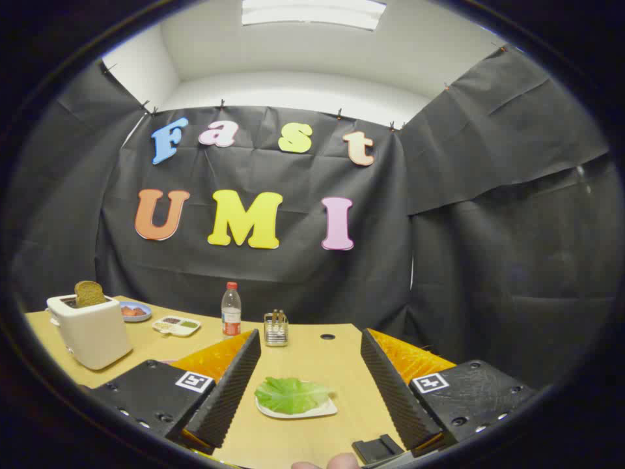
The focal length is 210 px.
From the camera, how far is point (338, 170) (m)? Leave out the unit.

1.119

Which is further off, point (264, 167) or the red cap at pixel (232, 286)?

point (264, 167)

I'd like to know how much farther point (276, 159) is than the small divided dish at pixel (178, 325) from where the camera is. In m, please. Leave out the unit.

0.514

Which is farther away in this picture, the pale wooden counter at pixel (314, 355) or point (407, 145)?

point (407, 145)

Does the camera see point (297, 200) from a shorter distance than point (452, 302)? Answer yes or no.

No.

